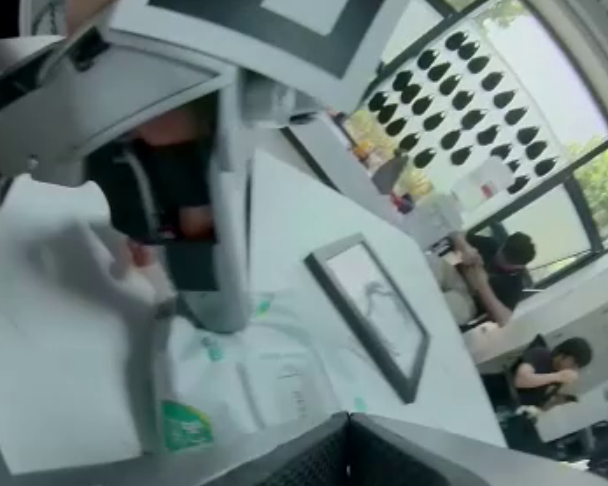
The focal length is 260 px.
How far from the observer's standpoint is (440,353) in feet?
1.288

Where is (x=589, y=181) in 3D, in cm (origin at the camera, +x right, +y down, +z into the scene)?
(259.2, -71.2, 162.8)

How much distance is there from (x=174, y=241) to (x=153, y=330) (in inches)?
2.62

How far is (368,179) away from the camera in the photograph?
7.549 feet

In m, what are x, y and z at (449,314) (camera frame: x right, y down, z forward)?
(0.343, 0.165, 0.549)

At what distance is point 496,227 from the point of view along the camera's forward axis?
7.098 feet

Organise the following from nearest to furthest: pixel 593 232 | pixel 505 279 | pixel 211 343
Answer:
1. pixel 211 343
2. pixel 505 279
3. pixel 593 232

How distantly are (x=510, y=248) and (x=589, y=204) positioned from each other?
151.8 centimetres

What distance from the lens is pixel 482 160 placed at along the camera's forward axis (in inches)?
82.02

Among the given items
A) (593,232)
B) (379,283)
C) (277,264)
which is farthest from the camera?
(593,232)

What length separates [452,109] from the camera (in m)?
2.091

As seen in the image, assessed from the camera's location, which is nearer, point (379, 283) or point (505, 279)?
point (379, 283)

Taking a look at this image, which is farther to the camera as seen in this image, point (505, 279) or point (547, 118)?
point (547, 118)

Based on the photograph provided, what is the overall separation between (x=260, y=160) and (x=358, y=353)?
0.854 ft

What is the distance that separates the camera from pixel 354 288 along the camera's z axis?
30.5 centimetres

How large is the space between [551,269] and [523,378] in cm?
148.7

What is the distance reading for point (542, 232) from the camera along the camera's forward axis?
6.450 ft

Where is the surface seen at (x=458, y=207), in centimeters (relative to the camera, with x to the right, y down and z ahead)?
(115.2, -29.9, 180.7)

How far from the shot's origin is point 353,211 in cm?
46.0

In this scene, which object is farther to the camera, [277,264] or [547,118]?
[547,118]

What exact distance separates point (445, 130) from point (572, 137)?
47.39 inches

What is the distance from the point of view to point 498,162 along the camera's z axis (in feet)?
5.301

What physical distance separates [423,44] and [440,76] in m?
0.340
